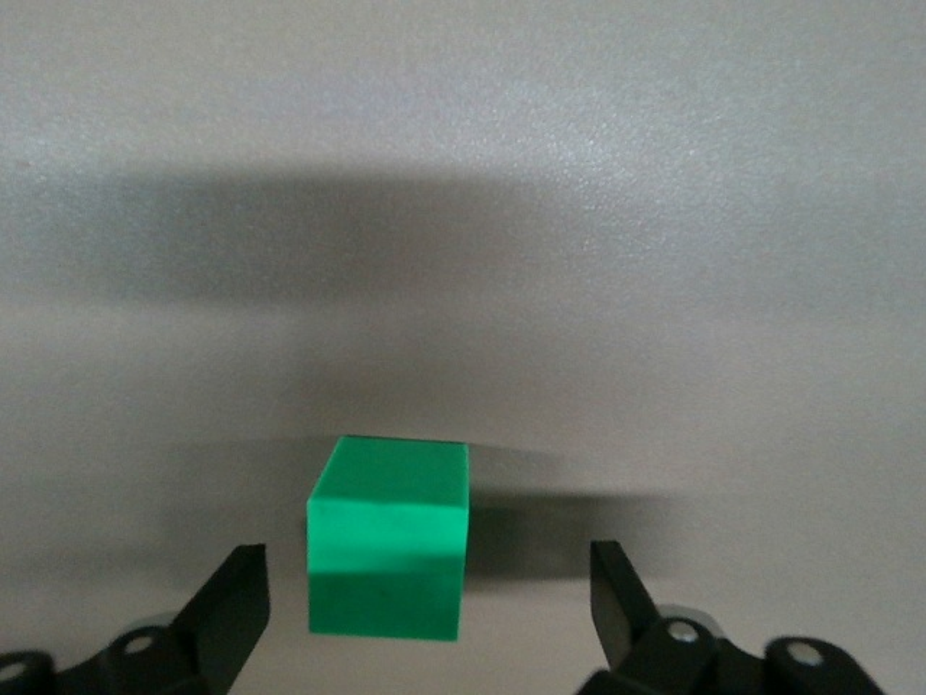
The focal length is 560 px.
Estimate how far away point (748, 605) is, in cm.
16.3
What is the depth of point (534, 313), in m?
0.139
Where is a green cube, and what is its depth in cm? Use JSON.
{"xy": [391, 498], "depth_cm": 12.2}
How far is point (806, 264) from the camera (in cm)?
13.7
